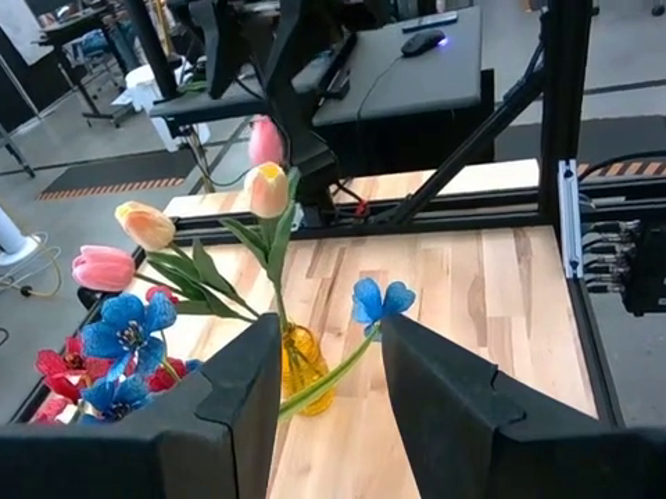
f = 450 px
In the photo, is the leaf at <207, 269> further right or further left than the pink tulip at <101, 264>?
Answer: right
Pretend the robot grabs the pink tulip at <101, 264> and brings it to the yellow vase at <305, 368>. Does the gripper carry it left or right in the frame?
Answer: right
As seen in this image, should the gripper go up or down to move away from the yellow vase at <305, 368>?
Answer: up
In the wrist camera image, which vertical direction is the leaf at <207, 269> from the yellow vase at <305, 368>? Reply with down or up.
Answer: up
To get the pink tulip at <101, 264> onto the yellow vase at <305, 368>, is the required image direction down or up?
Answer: down
